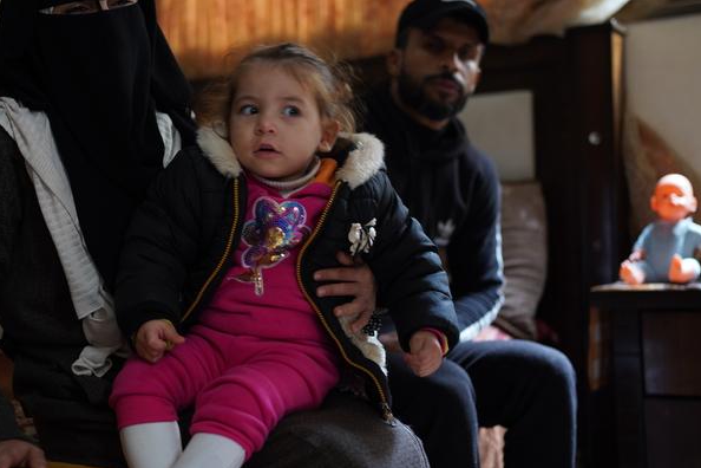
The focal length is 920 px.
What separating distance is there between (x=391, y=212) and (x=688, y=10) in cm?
166

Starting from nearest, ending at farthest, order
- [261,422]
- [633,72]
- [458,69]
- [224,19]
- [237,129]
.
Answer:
[261,422]
[237,129]
[458,69]
[633,72]
[224,19]

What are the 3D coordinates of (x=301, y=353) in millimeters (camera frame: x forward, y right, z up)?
(1395, -74, -181)

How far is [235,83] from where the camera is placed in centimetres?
158

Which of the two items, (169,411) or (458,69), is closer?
(169,411)

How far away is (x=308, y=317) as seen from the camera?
4.72 feet

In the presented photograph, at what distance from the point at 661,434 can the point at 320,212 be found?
1191 mm

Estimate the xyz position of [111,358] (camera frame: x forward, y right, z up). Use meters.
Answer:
(1.45, -0.38, -0.20)

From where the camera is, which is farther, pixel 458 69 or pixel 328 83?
pixel 458 69

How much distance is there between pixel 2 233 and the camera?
4.39 feet

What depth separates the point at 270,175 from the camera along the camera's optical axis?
151 centimetres

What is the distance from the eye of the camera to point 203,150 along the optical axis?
1.50 metres

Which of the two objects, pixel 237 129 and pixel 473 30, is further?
pixel 473 30

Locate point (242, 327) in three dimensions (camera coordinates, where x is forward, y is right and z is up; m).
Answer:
(1.41, -0.17, -0.14)

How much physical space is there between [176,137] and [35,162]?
318 mm

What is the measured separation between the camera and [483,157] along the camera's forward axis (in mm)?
2457

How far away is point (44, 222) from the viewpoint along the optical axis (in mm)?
1433

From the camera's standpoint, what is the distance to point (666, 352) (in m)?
2.24

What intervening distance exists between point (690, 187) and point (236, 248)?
1587 millimetres

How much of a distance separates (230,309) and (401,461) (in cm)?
35

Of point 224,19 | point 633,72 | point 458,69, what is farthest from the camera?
point 224,19

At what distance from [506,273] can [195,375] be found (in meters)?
1.52

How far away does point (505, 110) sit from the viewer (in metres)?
2.89
